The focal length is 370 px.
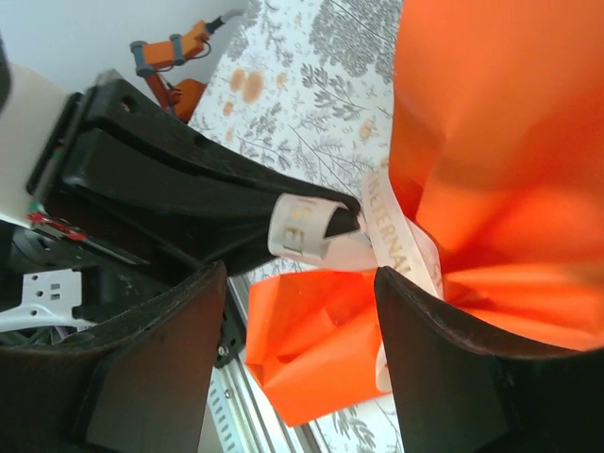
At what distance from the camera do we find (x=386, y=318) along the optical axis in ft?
0.425

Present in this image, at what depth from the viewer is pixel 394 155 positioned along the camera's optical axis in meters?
0.233

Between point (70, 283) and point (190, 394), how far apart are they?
0.321 m

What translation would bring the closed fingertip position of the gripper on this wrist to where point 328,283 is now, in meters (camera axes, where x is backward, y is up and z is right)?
(-0.127, -0.024, 0.020)

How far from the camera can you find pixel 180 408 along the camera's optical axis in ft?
0.318

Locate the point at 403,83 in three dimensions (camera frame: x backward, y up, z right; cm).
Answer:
(-20.1, 7.7, 5.4)

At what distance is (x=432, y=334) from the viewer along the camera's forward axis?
0.272ft

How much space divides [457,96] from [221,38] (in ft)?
1.646

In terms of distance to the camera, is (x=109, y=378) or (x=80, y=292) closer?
(x=109, y=378)

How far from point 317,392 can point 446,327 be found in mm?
207

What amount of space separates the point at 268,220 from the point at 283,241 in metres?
0.013

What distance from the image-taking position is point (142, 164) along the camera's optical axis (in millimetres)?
142

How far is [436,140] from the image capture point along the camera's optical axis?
19.2 cm

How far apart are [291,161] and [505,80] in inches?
10.14

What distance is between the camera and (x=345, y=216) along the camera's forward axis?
0.564ft

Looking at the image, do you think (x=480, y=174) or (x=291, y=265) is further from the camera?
(x=291, y=265)

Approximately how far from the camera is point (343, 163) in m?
0.345

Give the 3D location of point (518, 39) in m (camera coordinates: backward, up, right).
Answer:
(-0.151, 0.076, 0.088)

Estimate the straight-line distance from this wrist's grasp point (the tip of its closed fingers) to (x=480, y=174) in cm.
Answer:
10.5

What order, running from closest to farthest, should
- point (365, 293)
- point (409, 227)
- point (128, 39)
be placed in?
point (409, 227) → point (365, 293) → point (128, 39)

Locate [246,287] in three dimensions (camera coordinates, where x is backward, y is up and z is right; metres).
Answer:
(-0.435, -0.073, -0.067)

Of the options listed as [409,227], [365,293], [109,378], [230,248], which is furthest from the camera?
[365,293]

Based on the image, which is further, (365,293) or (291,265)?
(291,265)

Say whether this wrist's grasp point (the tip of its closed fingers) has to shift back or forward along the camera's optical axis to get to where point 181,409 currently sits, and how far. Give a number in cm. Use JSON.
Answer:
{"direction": "back", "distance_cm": 5.2}

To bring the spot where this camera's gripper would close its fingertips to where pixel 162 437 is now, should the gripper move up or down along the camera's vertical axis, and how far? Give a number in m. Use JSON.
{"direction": "down", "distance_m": 0.030}

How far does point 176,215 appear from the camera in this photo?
16.9 cm

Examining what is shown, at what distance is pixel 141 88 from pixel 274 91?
0.895ft
